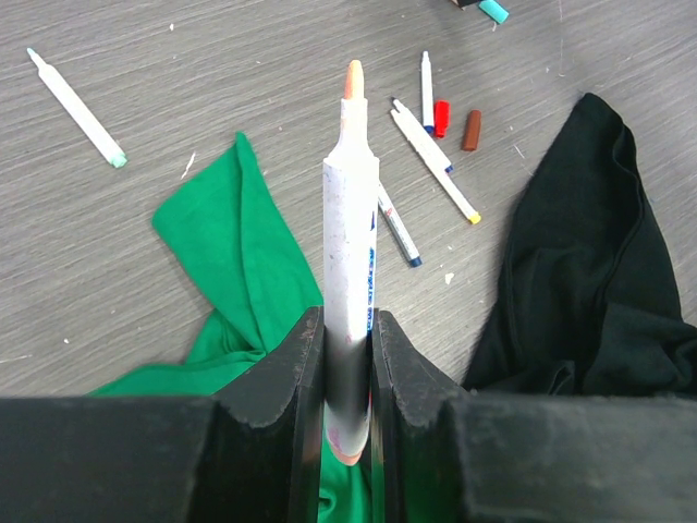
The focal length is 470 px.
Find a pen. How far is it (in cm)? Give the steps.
Pixel: (80, 113)
Opposite edges: (27, 48), (122, 165)
Apparent size = sqrt((122 - 27)**2 + (165 - 48)**2) = 151 px
Real size ~ 11.6 cm
Depth = focal length * real size / apparent size = 470 * 11.6 / 151 = 36.1 cm
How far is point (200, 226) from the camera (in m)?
0.359
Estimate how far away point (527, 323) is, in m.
0.415
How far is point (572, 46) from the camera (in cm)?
50.7
